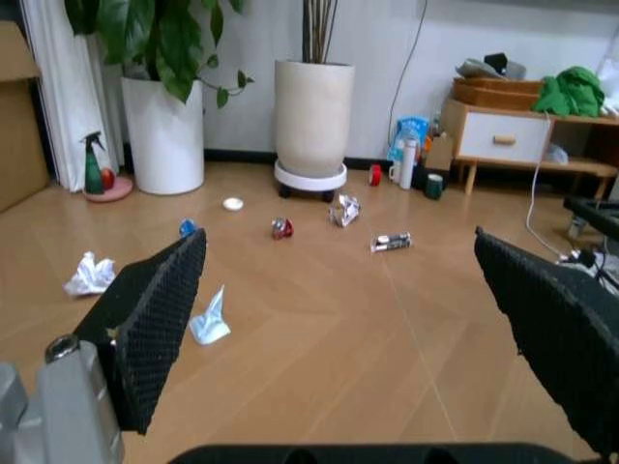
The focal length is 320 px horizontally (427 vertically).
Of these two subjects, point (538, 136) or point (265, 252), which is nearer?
point (265, 252)

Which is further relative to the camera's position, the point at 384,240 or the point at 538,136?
the point at 538,136

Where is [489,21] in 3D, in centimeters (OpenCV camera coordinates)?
(110.7, -95.3, 183.9)

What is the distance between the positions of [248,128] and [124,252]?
1.048 m

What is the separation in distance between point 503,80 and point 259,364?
1700 millimetres

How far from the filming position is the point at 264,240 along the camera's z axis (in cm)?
127.8

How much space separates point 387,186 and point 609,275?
102.9 cm

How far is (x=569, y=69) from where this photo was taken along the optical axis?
1.767 meters

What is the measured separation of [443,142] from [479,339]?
1.076 m

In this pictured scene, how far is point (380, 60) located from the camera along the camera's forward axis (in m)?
1.871

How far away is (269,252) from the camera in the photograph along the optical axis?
121.0 centimetres

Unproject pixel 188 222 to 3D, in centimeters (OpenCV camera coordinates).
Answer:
(-46.3, -3.2, 122.2)

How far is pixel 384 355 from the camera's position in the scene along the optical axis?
843 mm

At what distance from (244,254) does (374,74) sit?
1250mm

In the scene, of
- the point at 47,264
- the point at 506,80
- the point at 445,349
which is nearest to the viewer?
the point at 445,349

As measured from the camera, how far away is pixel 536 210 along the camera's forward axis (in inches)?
67.81

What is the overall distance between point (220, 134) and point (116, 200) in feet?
2.339

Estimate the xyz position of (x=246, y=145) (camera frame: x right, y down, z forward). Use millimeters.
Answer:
(-384, -426, 2004)

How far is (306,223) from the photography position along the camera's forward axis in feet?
4.643

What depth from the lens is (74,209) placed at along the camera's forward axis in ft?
4.508

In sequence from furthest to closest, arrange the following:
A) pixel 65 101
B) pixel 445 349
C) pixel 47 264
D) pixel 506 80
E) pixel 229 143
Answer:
pixel 229 143, pixel 506 80, pixel 65 101, pixel 47 264, pixel 445 349

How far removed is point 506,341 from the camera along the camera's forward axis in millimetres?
914

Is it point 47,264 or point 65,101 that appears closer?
point 47,264
